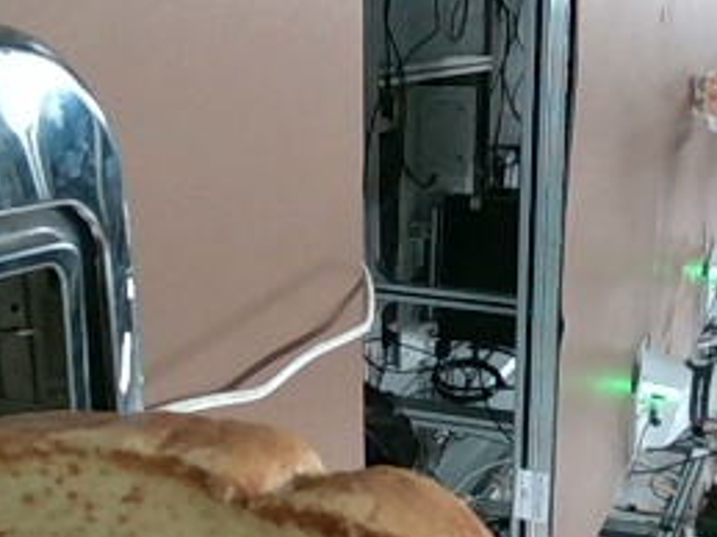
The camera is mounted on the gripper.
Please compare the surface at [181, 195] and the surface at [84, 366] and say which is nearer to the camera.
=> surface at [84, 366]
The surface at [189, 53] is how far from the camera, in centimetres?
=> 62.8
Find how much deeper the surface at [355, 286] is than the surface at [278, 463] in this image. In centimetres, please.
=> 68.8
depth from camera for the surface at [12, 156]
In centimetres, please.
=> 25.3
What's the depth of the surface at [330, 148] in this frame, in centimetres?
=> 79.0
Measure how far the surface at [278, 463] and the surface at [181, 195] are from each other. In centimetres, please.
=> 48.4
